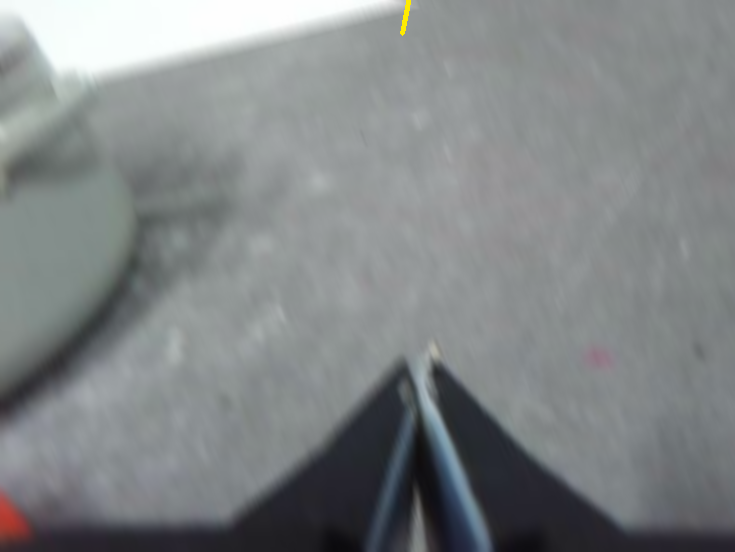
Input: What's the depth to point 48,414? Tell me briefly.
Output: Around 37.3 cm.
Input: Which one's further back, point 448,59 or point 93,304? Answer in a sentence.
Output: I think point 448,59.
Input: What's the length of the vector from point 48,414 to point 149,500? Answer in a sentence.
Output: That's roughly 9.5 cm.
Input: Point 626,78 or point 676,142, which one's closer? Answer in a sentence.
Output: Point 676,142 is closest.
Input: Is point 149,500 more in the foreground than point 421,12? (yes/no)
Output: Yes.
